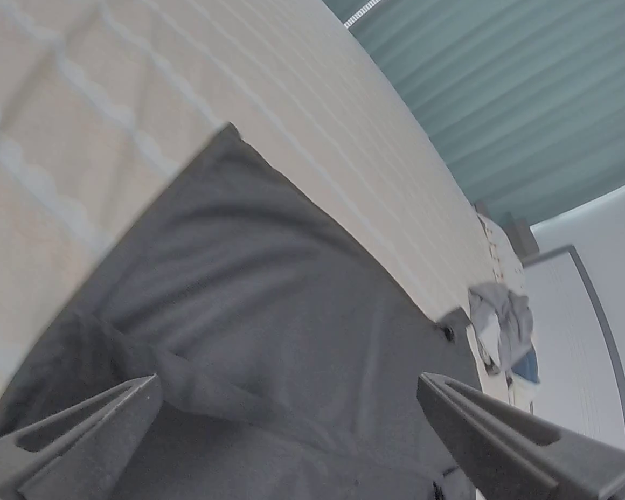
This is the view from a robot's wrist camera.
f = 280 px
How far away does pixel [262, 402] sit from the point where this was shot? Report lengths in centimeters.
16.4 centimeters
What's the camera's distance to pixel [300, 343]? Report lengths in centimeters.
20.7 centimeters
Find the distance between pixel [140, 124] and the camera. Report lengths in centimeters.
17.0 centimeters
